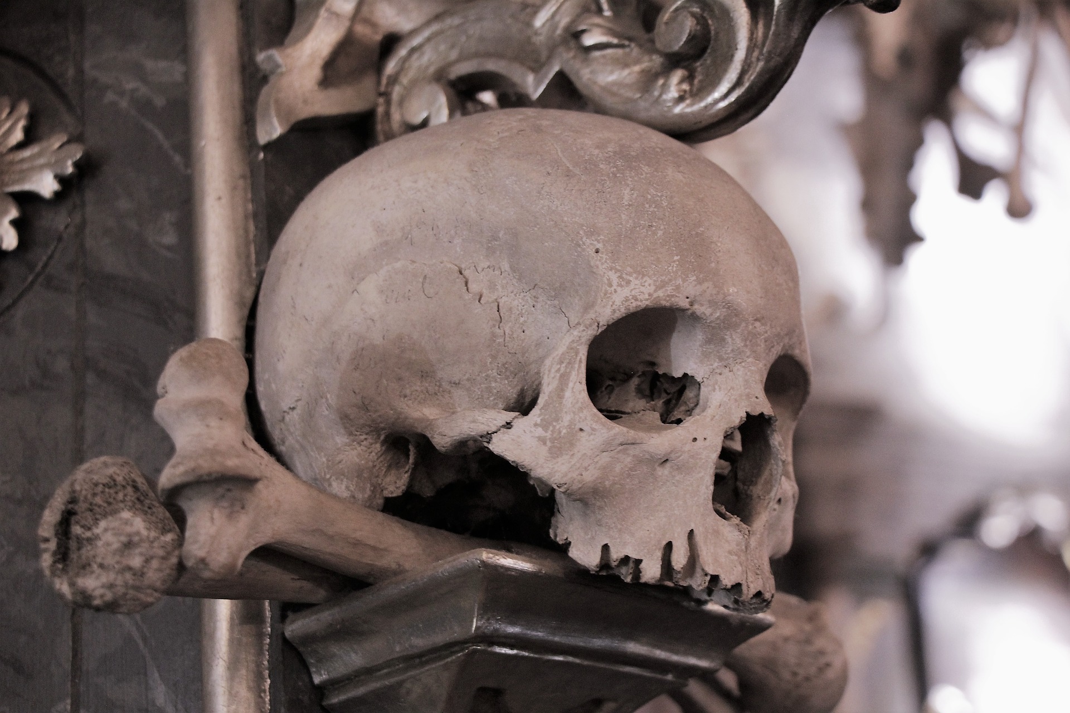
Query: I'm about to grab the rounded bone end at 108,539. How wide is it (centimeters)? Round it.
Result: Looks like 4 centimeters.
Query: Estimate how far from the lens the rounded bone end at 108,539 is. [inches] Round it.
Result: About 19 inches.
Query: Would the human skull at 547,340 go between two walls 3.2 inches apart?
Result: no
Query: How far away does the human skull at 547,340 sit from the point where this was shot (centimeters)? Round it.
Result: It's roughly 54 centimeters from the lens.
